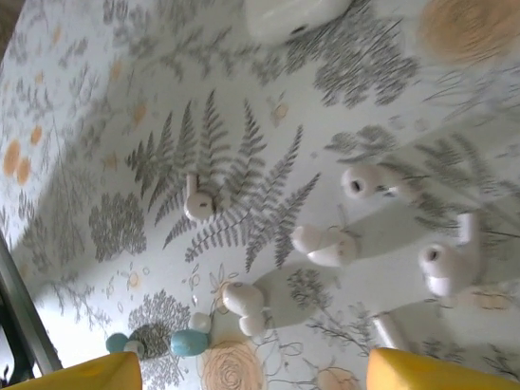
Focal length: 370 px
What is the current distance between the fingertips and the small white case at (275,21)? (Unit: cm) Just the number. 16.7
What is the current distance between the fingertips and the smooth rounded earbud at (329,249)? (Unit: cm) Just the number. 7.4
